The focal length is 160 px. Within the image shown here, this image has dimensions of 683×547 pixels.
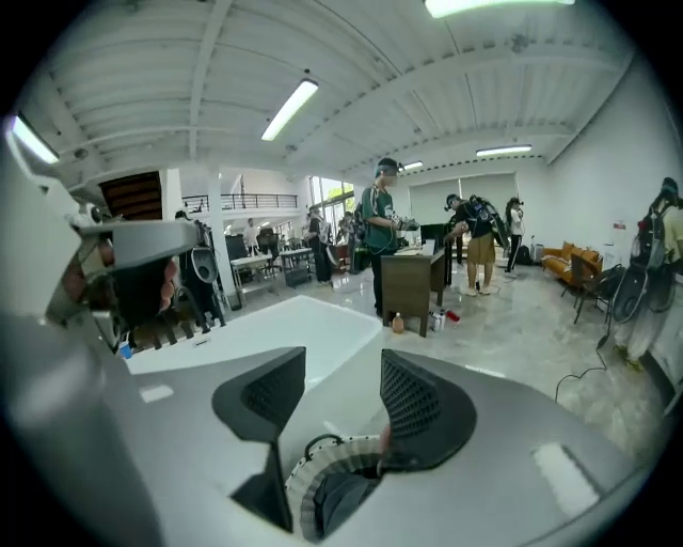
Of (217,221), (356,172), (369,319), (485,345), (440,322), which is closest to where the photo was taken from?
(369,319)

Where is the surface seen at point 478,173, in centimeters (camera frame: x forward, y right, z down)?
(315.3, 361.7, -254.7)

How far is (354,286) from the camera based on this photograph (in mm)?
3102

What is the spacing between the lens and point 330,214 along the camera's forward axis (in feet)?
16.568

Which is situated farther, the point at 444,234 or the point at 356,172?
the point at 356,172

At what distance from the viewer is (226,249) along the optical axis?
2.394 metres

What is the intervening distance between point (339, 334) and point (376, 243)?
1.005 meters

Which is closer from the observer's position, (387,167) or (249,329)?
(249,329)

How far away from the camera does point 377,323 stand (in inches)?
27.45

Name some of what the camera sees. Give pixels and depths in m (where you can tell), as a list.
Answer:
- cloth [330, 504]
- bathtub [256, 326]: 0.847 m
- wooden desk [411, 282]: 1.326 m

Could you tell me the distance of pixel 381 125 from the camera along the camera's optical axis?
216.7 centimetres

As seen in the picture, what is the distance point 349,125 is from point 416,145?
1.593 meters

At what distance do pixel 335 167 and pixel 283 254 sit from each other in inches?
107.69

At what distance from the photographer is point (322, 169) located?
144.92 inches

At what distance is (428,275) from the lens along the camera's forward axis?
1.212 m

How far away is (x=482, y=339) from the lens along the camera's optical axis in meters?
1.109

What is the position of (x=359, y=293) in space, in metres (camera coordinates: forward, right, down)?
(2.734, 0.269, 0.424)

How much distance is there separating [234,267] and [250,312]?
938mm
